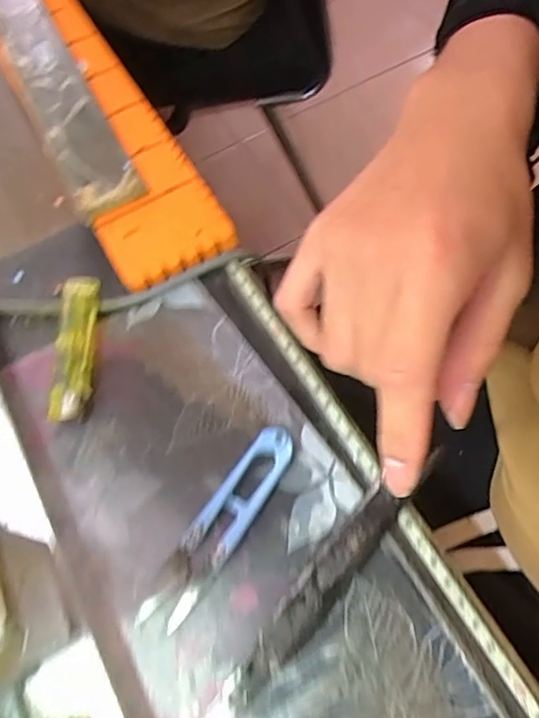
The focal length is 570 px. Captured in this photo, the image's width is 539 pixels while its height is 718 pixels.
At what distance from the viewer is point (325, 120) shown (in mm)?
1282

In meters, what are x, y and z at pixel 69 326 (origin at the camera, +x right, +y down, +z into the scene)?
(-0.110, -0.018, 0.314)

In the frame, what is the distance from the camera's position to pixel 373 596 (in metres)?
0.257

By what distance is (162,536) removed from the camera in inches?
10.69

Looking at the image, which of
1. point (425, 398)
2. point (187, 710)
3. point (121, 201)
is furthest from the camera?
point (121, 201)

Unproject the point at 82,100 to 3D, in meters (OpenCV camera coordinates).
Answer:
(-0.122, -0.170, 0.374)

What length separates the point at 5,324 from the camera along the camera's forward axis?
0.325m

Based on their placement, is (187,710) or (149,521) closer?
(187,710)

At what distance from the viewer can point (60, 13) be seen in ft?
1.372

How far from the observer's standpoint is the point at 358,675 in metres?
0.243

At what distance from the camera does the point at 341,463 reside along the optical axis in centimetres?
28.3

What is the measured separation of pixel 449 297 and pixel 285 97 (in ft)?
2.229

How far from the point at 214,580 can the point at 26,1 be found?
0.425 metres

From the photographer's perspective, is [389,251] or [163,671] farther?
[163,671]

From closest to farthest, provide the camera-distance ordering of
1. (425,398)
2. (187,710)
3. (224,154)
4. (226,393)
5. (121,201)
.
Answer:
1. (425,398)
2. (187,710)
3. (226,393)
4. (121,201)
5. (224,154)

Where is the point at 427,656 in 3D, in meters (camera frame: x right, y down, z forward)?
(0.068, 0.127, 0.245)

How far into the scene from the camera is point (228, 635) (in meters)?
0.254

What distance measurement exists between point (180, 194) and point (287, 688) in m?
0.267

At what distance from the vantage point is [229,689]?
23.8 centimetres

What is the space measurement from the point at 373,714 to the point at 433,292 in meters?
0.177

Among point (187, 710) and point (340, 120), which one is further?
point (340, 120)

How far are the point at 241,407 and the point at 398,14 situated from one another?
151.9 cm
